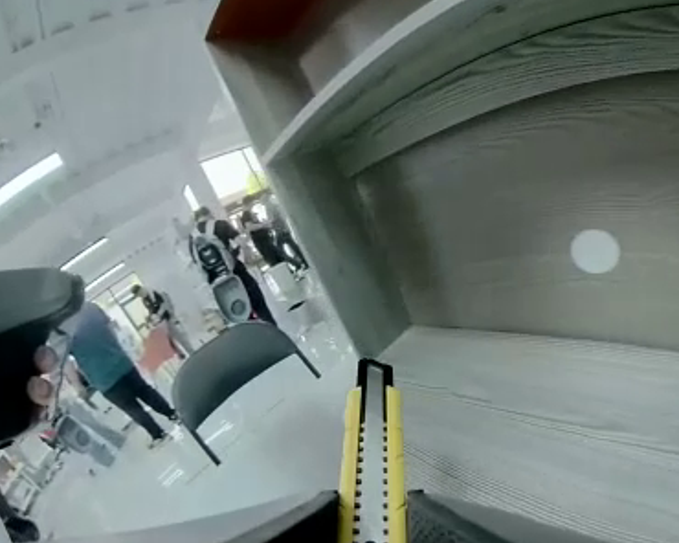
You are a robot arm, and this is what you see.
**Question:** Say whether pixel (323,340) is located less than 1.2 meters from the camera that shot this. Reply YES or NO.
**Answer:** NO

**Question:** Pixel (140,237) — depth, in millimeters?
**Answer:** 4020 millimeters

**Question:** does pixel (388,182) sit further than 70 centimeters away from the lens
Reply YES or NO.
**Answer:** NO

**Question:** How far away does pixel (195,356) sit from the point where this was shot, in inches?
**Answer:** 32.9 inches

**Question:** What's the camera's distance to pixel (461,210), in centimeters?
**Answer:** 33.9 centimeters

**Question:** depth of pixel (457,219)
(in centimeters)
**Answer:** 34.8 centimeters

